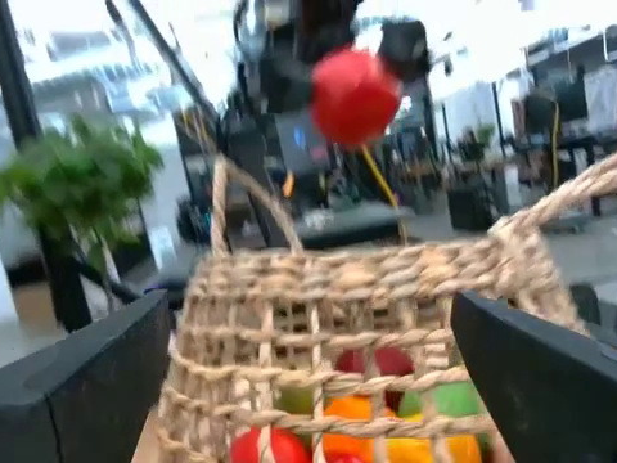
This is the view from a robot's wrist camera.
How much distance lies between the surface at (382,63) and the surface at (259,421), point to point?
32.1cm
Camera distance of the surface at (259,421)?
20.3cm
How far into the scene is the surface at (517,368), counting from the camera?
8.6cm
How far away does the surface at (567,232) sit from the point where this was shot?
446.9cm
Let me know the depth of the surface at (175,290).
101.9cm
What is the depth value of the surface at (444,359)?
21.1cm
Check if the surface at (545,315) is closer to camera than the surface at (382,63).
Yes
